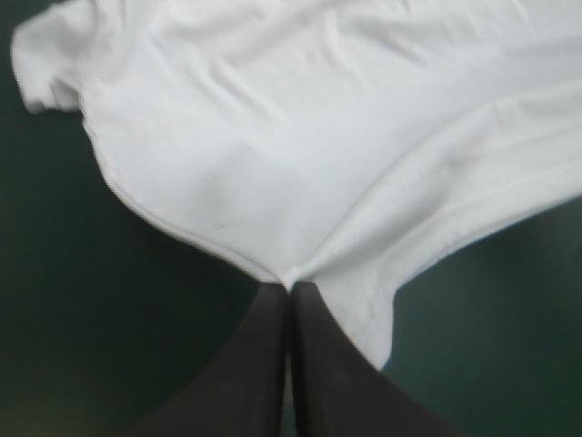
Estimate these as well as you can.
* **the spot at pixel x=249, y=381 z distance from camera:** 7.3 cm
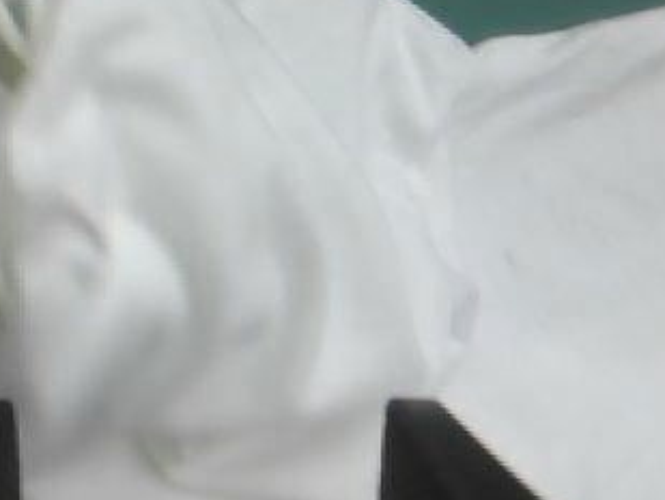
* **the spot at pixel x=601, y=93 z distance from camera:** 27.9 cm
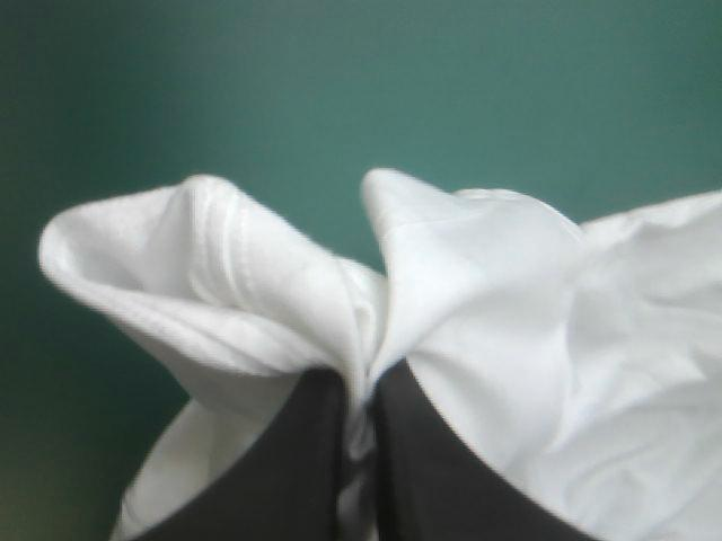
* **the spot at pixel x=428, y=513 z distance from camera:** 6.3 cm
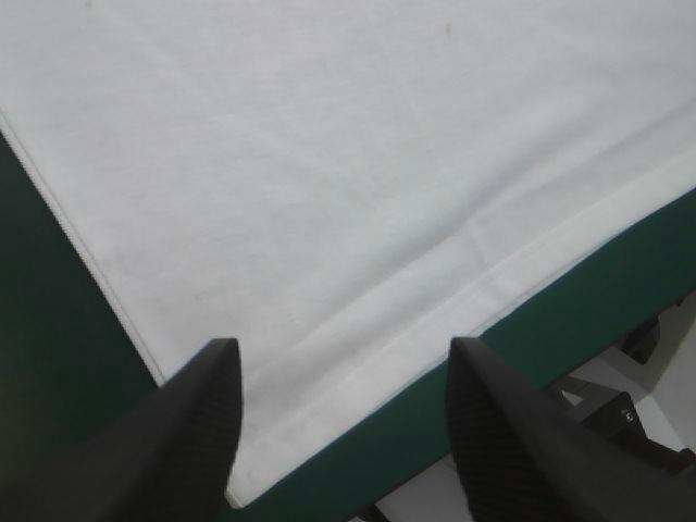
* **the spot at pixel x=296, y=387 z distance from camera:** 24.4 cm
